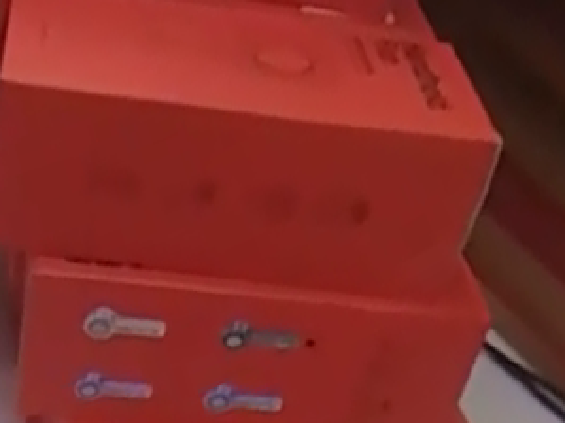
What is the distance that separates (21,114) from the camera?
1.415 feet

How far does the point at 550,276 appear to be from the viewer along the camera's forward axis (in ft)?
2.373

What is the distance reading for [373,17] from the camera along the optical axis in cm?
53.8

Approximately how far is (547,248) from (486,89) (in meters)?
0.108

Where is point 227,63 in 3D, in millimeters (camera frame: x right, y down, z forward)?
(-22, -57, 476)

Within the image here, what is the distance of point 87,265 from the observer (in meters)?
0.461

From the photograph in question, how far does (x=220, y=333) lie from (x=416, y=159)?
102 mm

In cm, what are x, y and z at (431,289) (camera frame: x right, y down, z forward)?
(5.7, 3.1, 48.5)

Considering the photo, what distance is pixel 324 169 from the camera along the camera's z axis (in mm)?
445

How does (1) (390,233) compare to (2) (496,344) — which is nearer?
(1) (390,233)

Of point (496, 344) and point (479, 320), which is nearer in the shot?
point (479, 320)

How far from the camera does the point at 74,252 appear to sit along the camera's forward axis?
0.461 metres

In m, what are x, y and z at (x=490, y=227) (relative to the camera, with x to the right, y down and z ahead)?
(0.123, 0.011, 0.757)

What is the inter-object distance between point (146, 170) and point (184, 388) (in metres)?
0.110

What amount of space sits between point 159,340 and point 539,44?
0.341m

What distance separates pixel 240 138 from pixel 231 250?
0.163 ft

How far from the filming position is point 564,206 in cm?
71.8

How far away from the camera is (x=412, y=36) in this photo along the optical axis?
1.713 feet

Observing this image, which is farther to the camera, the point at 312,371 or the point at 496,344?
the point at 496,344

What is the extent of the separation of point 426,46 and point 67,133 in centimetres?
16.5

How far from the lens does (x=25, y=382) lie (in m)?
0.486
